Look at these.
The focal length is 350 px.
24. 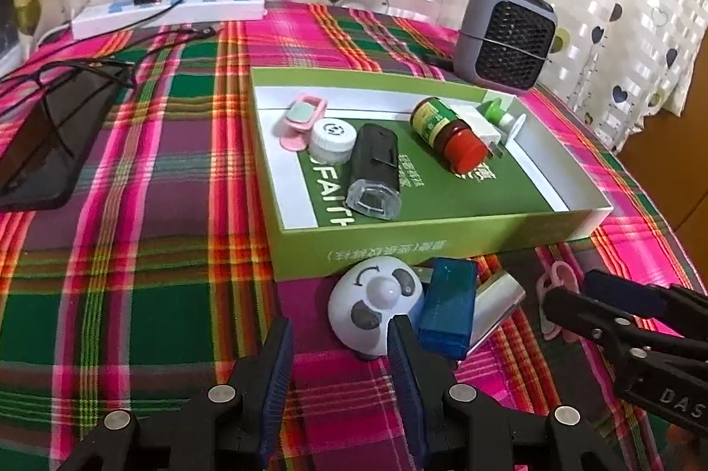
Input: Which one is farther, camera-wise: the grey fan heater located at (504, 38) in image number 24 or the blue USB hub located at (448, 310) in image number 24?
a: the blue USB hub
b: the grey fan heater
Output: b
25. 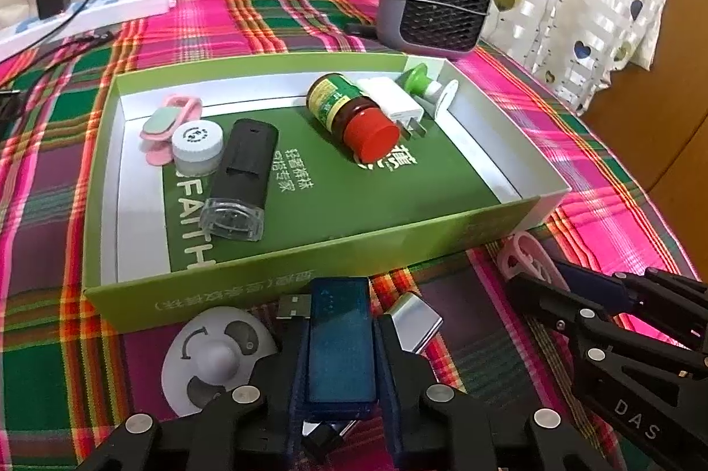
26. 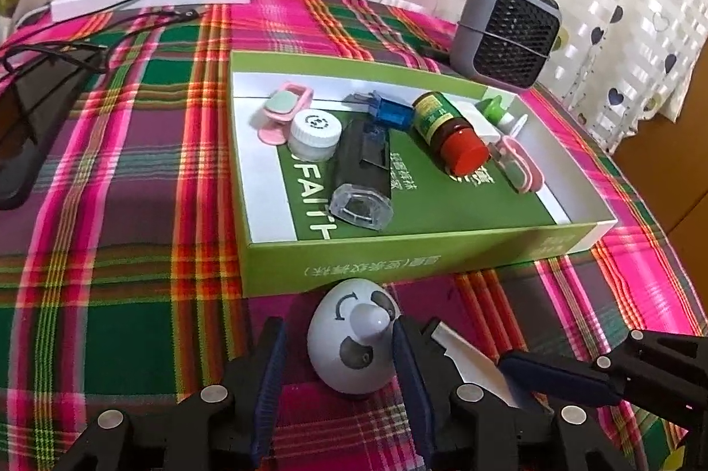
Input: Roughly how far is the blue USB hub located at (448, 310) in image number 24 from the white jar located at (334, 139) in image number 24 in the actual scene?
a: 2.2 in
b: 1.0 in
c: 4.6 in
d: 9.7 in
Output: c
